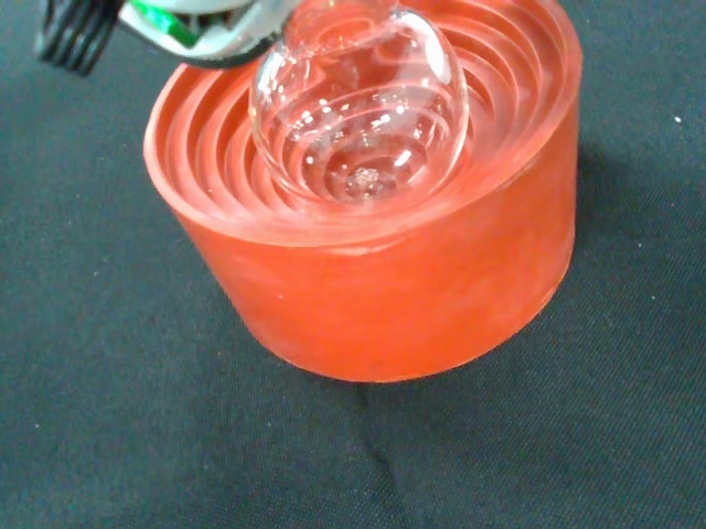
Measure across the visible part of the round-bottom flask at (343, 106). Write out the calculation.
Physical size ≈ 4.8 cm
Edge pixels: (249, 106), (468, 106)
Size in the image = 468 − 249 = 219 px
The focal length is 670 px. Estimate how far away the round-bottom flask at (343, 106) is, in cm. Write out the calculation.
Depth = focal length × physical size / size in the image = 670 × 4.8 / 219 = 14.7 cm
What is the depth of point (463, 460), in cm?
14.1
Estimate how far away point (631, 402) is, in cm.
14.0
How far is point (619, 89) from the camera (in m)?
0.200
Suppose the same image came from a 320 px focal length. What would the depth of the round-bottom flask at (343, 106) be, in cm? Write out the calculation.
Depth = focal length × physical size / size in the image = 320 × 4.8 / 219 = 7.0 cm
